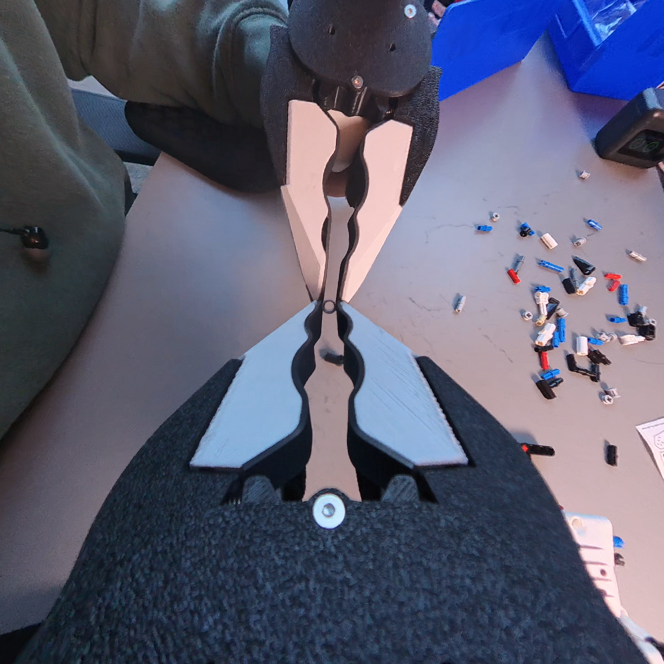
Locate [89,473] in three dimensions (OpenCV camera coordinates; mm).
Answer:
(-156, 92, 180)

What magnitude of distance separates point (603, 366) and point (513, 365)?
0.298 ft

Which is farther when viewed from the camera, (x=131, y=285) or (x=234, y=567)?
(x=131, y=285)

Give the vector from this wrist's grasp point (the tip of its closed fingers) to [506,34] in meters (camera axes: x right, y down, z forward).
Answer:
(0.202, -0.329, 0.170)

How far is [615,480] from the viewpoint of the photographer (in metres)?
0.222

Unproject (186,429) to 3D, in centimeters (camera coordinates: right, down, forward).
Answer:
(-3.7, 2.5, 7.1)

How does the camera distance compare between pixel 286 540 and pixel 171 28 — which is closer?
pixel 286 540

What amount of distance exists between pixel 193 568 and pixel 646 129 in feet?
1.766

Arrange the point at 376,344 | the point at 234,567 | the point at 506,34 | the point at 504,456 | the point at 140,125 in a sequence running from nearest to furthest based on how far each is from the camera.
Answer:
the point at 234,567, the point at 504,456, the point at 376,344, the point at 140,125, the point at 506,34

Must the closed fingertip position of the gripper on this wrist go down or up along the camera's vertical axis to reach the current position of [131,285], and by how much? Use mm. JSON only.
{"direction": "up", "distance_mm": 23}

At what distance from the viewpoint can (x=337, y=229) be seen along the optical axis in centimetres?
26.9

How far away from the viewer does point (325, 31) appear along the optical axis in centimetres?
13.3

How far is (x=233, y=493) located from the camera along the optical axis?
2.35 inches

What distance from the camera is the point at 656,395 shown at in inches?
9.97

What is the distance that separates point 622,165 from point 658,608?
46.3 cm

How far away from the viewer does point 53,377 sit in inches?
7.70

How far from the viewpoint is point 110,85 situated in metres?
0.261

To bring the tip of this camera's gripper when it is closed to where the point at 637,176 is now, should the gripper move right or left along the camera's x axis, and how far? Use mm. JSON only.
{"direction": "right", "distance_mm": 389}

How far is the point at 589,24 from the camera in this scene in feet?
1.193

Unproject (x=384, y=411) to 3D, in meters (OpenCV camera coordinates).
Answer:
(0.014, 0.022, 0.077)

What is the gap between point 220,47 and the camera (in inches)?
8.41

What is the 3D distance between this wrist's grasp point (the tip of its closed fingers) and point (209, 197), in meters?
0.194

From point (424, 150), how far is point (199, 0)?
0.225 metres

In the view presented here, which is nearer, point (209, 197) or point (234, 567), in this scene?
point (234, 567)

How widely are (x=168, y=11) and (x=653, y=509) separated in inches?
21.21

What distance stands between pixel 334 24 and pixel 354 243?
10.2cm

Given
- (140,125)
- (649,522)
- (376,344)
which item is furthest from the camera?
(140,125)
